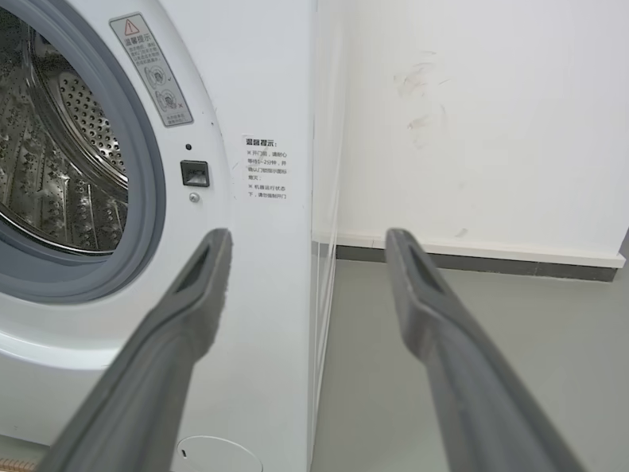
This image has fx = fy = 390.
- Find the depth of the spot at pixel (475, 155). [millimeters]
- 855 millimeters
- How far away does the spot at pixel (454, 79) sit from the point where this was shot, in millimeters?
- 780 millimeters
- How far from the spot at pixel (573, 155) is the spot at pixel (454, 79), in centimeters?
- 30.3 centimeters
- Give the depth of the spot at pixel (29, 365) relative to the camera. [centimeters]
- 46.6 centimeters
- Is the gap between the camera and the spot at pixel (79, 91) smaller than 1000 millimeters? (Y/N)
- Y
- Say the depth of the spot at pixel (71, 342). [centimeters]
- 46.0 centimeters
